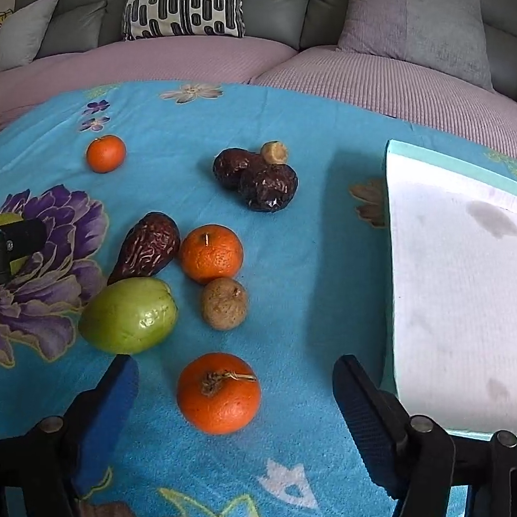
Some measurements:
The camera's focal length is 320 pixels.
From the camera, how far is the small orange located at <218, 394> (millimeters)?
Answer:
120 mm.
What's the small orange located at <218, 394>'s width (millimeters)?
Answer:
34 mm.
